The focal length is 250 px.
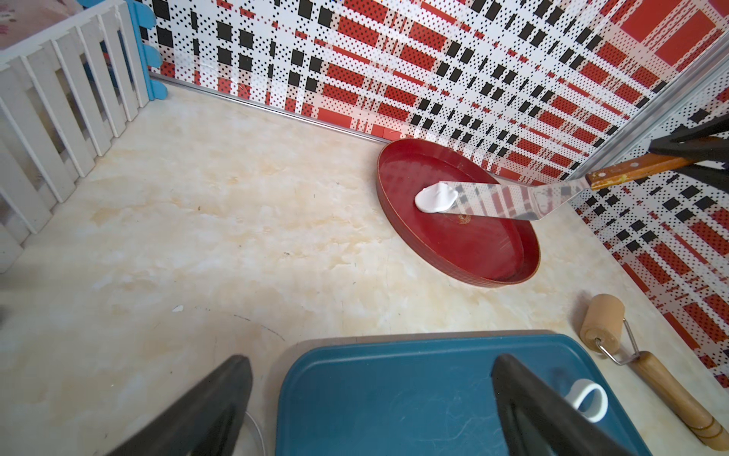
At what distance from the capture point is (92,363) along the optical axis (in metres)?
0.165

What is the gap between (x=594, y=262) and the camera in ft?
1.711

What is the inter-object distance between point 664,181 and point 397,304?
0.712m

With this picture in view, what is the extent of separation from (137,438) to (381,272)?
248mm

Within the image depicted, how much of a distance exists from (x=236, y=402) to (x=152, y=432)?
0.032 meters

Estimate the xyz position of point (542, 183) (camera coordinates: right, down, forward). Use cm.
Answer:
(48.3, -10.8, 71.1)

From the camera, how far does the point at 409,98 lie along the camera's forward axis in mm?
511

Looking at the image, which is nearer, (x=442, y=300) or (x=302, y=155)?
(x=442, y=300)

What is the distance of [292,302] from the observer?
0.780 ft

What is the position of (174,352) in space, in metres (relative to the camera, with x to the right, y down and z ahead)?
(-0.139, 0.086, 0.183)

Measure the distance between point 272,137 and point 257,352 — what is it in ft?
0.927

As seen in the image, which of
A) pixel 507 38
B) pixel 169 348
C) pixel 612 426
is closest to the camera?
pixel 169 348

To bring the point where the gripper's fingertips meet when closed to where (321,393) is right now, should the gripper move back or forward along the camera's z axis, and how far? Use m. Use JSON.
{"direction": "forward", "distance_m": 0.102}

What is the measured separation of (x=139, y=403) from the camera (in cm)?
16.1

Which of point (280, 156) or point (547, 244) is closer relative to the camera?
point (280, 156)

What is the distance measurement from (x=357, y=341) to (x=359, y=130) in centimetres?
41.3

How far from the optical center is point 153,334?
0.607 feet

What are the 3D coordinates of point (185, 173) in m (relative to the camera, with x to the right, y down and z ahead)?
(-0.201, -0.054, 0.281)

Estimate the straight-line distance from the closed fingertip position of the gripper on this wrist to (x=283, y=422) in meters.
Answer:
0.127

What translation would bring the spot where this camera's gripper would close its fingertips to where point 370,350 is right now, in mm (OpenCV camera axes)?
(1, 54, 134)

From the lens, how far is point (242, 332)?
20.7 centimetres

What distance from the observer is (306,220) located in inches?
11.97

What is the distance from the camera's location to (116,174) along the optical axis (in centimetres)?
25.0

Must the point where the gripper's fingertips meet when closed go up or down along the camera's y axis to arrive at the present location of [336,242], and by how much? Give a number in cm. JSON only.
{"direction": "up", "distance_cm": 3.2}

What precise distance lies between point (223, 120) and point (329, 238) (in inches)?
8.99

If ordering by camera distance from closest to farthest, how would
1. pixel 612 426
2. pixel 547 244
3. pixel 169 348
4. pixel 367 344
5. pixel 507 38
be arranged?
pixel 169 348 → pixel 367 344 → pixel 612 426 → pixel 507 38 → pixel 547 244

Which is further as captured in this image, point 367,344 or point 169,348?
point 367,344
